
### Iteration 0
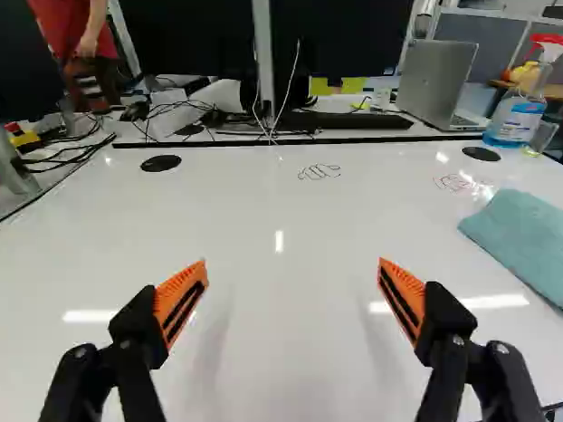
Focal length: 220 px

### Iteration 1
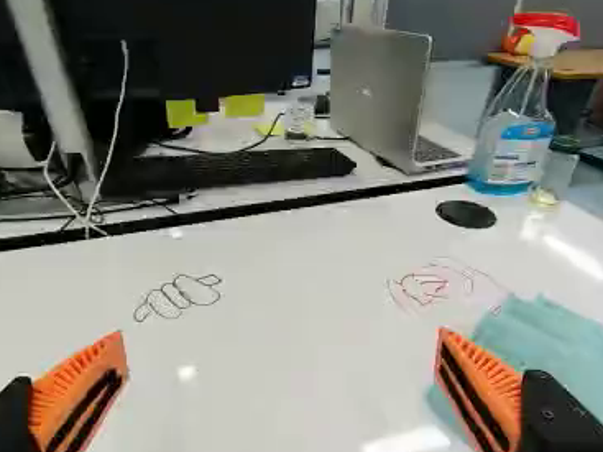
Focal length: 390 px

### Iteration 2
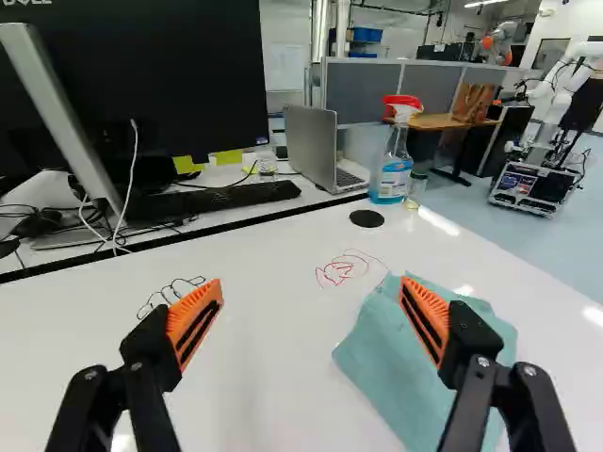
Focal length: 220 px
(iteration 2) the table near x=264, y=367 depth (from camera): 288mm
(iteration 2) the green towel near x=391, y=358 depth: 268mm
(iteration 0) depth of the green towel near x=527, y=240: 282mm
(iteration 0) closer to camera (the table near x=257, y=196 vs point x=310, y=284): point x=310, y=284
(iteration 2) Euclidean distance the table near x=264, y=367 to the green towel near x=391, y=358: 159mm
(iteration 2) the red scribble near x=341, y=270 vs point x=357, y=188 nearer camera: the red scribble near x=341, y=270
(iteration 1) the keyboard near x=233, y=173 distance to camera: 696mm
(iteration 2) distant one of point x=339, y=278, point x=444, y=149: point x=444, y=149
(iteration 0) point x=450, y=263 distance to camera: 285mm
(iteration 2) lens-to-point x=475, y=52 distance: 3152mm
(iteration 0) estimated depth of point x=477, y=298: 243mm
